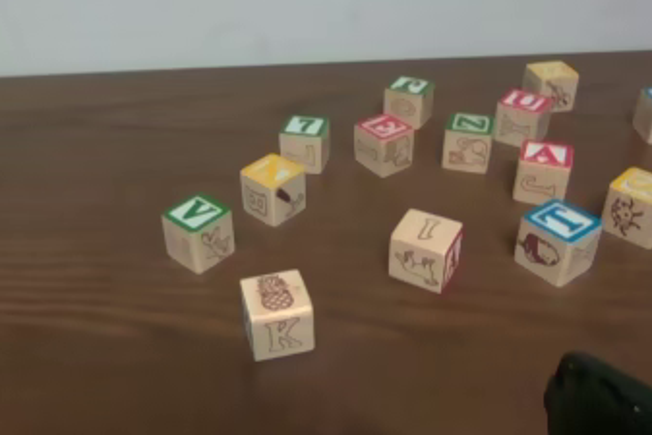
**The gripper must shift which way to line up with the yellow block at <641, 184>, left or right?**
right

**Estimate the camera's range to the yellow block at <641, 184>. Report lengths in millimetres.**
352 mm

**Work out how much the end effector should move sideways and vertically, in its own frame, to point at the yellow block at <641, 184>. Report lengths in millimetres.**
right by 227 mm; down by 91 mm

